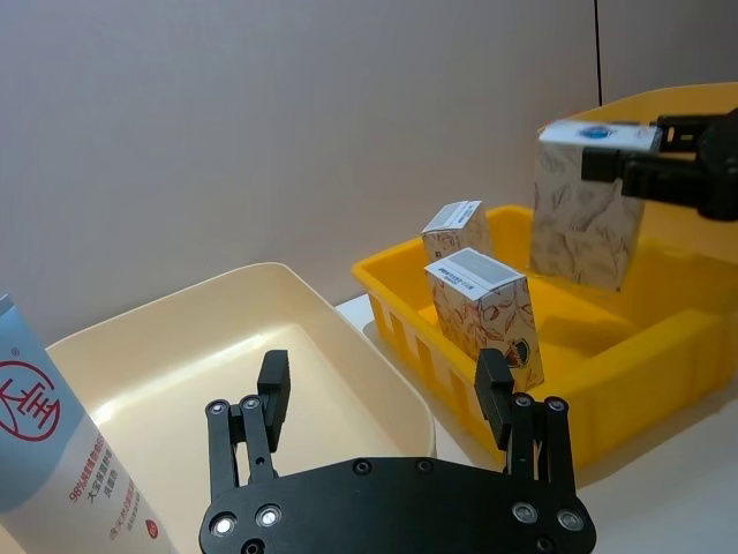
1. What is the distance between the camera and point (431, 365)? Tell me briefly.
Its depth is about 31.2 centimetres.
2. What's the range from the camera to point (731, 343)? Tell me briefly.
About 25.5 centimetres.
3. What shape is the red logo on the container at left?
The red logo is round.
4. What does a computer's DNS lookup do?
Turns domain names into IP addresses
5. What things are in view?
Two bins, patterned boxes, blue-and-white container, black grippers
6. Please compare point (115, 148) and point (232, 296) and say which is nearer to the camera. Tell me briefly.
It's point (115, 148).
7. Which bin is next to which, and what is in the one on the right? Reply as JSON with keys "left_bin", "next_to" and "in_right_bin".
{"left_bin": "cream bin", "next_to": "yellow bin", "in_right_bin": "patterned boxes"}
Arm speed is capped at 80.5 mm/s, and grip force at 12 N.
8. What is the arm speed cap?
The arm speed is capped at 80.5 mm/s.
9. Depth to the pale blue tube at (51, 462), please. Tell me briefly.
19.1 centimetres or so.
